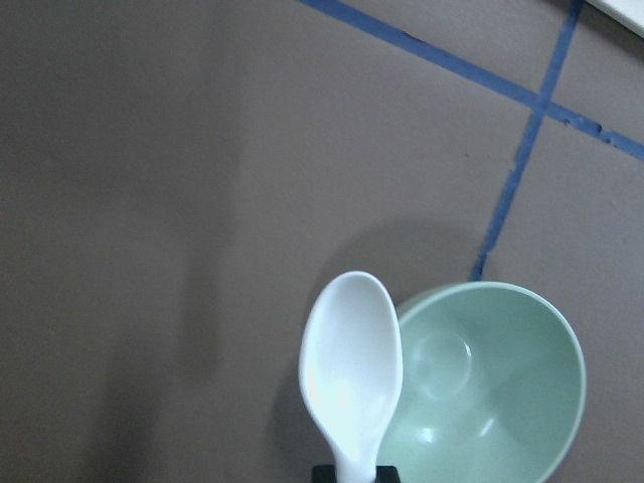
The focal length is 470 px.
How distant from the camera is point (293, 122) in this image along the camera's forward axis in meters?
0.275

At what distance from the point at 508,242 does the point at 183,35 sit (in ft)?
0.777

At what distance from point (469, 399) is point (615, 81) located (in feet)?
0.781

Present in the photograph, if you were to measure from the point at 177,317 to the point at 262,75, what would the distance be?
5.80 inches

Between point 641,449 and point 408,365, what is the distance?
0.212 meters

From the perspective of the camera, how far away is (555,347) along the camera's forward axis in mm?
281

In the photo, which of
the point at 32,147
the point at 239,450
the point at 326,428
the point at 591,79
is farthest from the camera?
the point at 591,79

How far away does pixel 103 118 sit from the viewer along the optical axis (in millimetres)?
254

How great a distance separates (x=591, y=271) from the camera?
1.077 feet

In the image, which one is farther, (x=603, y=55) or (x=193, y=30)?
(x=603, y=55)

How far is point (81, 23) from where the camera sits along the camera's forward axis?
0.247 m

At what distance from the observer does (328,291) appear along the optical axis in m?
0.163

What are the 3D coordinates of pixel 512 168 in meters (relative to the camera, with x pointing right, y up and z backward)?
(0.125, 0.050, -0.308)

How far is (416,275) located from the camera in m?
0.300

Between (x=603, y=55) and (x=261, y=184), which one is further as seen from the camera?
(x=603, y=55)

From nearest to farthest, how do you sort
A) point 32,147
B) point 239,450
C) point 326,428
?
1. point 326,428
2. point 32,147
3. point 239,450

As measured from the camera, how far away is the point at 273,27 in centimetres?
26.7

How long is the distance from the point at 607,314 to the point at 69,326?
35.2cm

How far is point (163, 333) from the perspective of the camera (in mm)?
270

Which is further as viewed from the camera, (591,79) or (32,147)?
(591,79)

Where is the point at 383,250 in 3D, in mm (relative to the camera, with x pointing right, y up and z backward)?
(38, -4, -294)

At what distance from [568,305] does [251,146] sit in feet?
0.792

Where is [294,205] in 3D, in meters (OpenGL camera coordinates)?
(-0.017, 0.023, -0.279)
